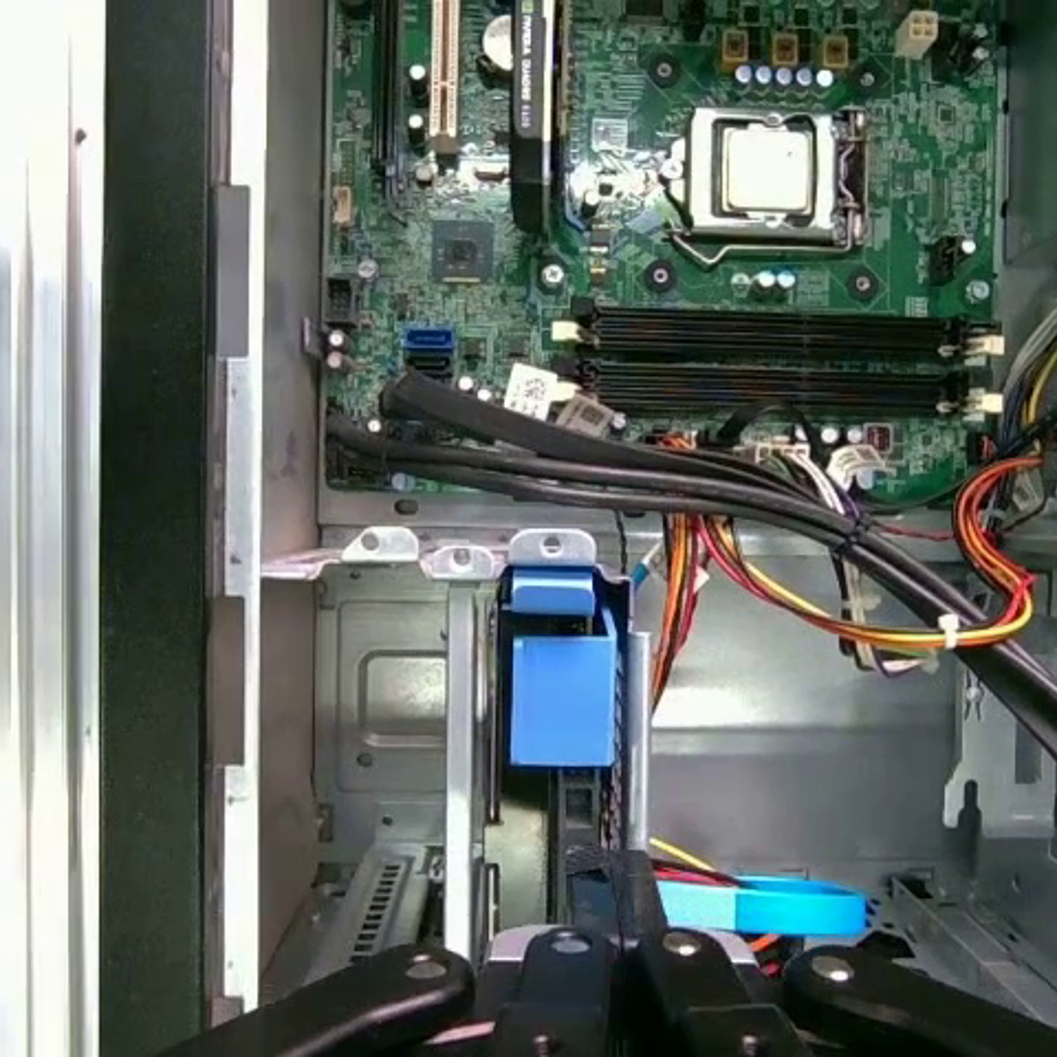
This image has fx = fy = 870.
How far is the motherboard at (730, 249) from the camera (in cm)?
32.1
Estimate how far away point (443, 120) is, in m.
0.299
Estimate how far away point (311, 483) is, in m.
0.311
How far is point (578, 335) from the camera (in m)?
0.305
